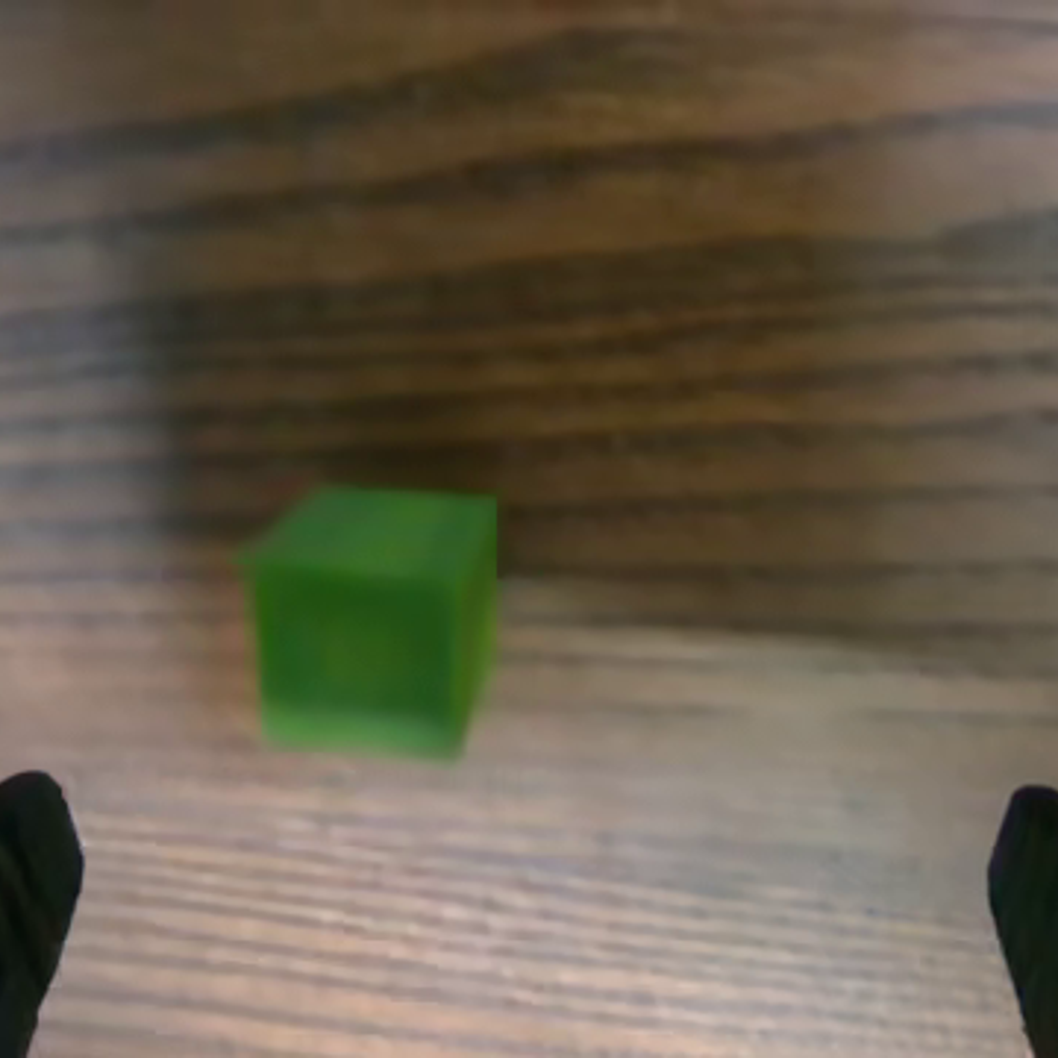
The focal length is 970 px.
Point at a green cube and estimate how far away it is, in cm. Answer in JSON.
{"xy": [374, 615], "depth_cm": 11.2}
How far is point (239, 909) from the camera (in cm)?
16.6
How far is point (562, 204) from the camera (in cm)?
11.8
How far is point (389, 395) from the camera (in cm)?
12.9
